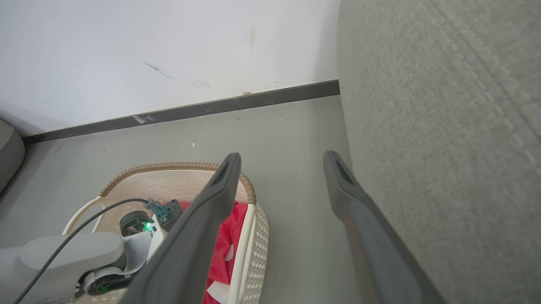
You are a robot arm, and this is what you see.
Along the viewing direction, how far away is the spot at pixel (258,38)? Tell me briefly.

Approximately 412 mm.

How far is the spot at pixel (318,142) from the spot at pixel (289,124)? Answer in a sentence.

It comes to 88 mm.

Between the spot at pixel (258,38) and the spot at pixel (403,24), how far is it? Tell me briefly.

337 mm

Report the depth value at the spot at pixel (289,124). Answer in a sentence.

I'd say 510 mm.

